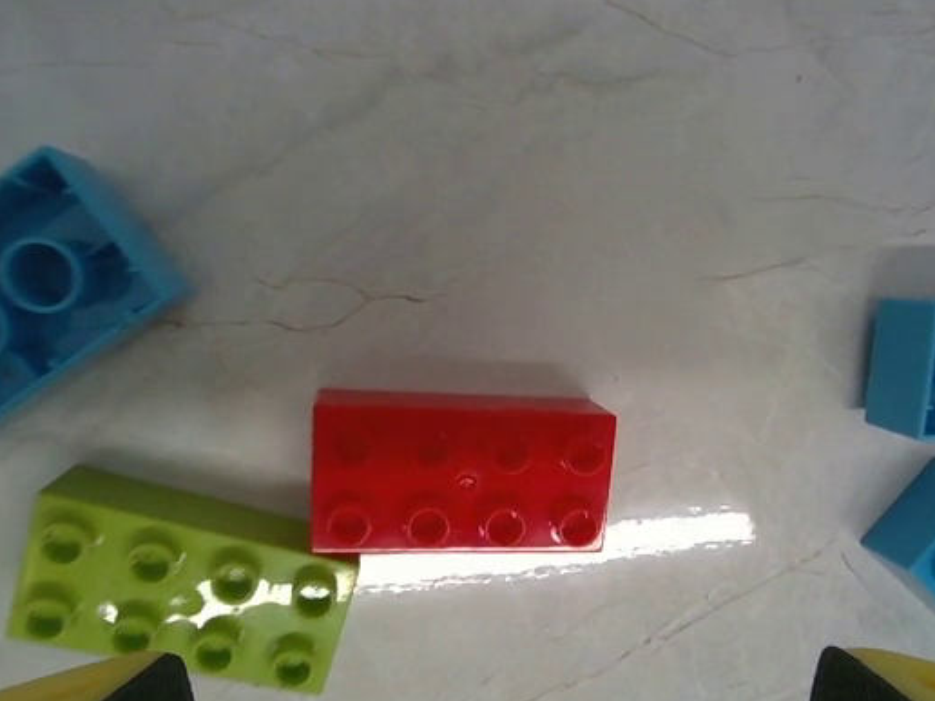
[request] Suppose the red lego near (x=419, y=471) stays put and the green brick near (x=136, y=566) is blown away from it. Would the green brick near (x=136, y=566) drift to the right in the photo?
[reply] No
[request] If this photo were mirrored horizontally, which would appear on the left, the red lego near (x=419, y=471) or the green brick near (x=136, y=566)?
[reply] The red lego
